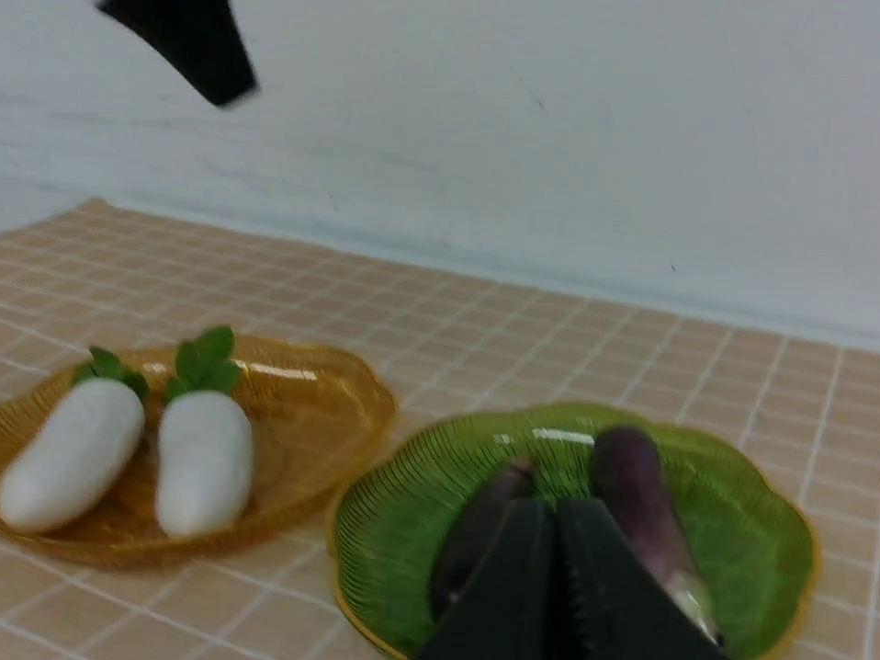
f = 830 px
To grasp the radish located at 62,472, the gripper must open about 5.2 cm.
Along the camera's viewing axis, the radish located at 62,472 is 45.5 cm out.
